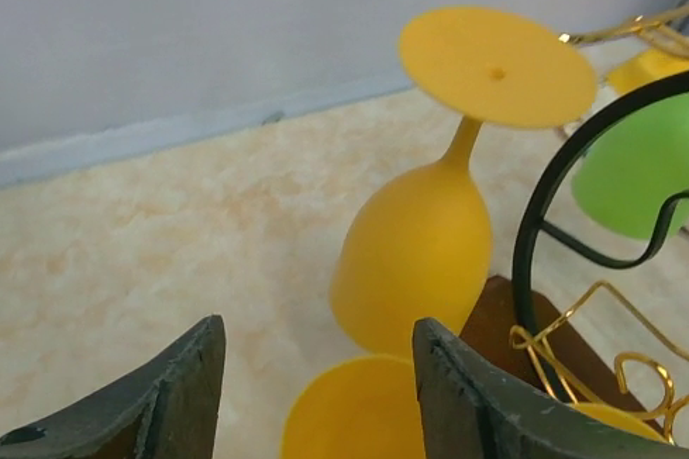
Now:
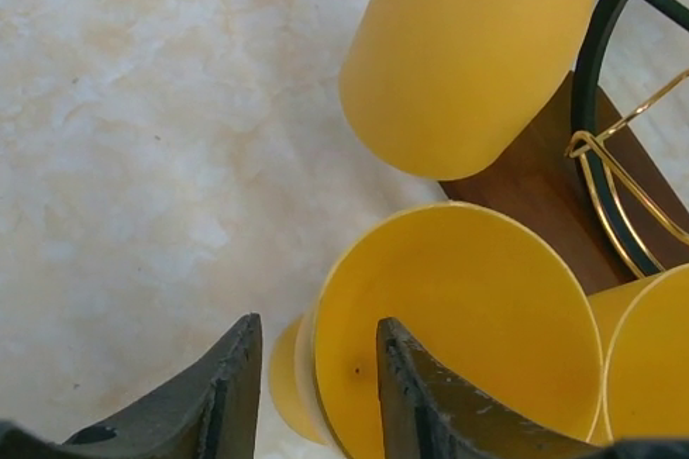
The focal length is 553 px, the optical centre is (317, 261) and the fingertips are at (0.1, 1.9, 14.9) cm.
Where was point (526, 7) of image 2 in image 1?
[442, 241]
